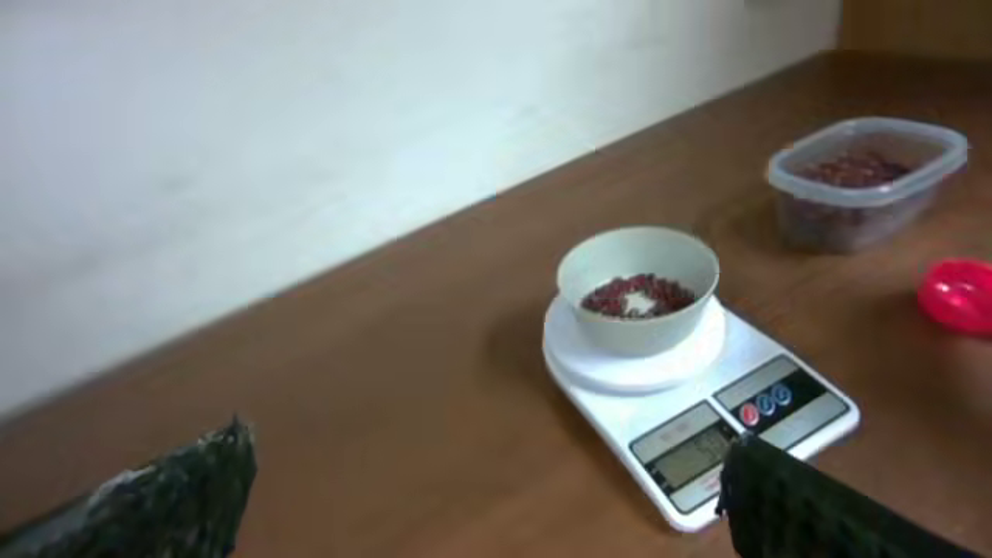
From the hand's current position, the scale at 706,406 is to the right.
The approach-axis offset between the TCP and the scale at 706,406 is 21 centimetres.
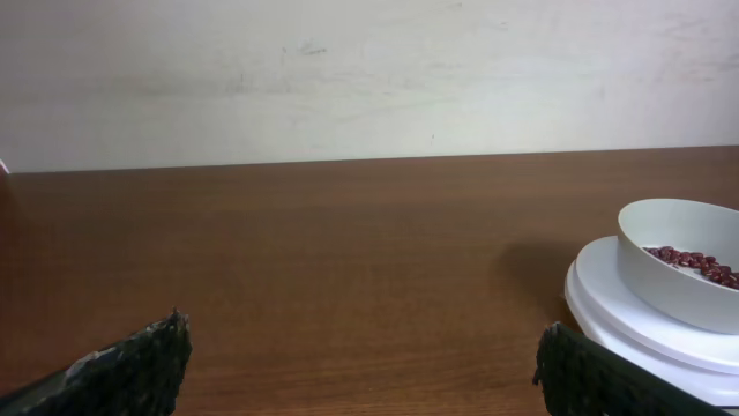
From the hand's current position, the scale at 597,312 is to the right.
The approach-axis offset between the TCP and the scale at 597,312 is 15 centimetres.
